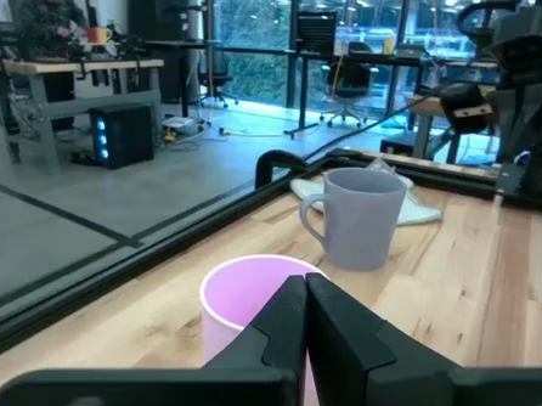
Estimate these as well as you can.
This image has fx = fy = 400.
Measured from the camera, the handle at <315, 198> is 432 mm away.
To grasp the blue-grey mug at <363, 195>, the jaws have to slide right.
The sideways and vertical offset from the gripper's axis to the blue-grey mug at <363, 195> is 87 mm right and 54 mm down.
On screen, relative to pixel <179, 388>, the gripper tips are higher.
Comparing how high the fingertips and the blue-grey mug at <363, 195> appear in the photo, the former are lower.
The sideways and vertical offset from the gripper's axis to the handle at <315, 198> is 42 mm right and 67 mm down.
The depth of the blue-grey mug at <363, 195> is 397 mm.
